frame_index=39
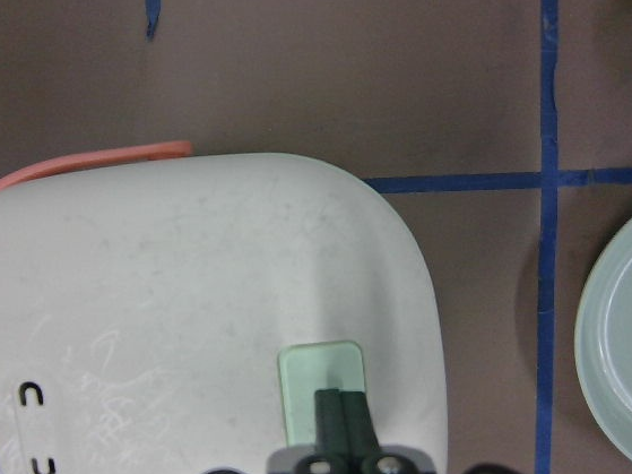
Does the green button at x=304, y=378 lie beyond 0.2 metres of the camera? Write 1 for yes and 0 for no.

0

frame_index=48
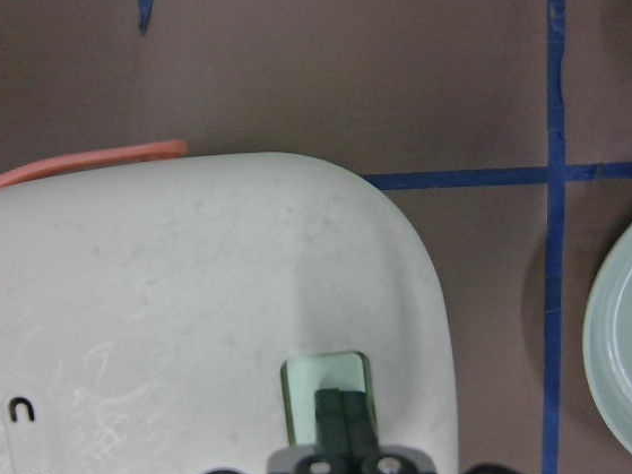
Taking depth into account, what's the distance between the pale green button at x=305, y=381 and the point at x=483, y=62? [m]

0.24 metres

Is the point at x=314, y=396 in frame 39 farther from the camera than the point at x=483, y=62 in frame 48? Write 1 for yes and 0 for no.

0

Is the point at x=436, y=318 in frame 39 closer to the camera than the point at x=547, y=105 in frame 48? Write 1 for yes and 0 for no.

1

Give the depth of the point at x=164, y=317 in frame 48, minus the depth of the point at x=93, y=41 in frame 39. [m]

-0.18 metres

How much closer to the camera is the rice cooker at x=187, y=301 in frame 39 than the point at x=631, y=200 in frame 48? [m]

0.16 metres

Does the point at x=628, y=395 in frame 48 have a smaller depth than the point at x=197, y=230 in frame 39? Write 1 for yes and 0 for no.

0

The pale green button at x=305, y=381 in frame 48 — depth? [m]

0.15 metres

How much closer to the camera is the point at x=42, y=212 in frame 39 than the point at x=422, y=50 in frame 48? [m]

0.15 metres

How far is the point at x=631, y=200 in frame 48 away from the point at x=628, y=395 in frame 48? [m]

0.12 metres

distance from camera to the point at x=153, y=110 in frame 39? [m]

0.34 metres

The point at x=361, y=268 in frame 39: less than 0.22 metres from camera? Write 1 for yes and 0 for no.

1

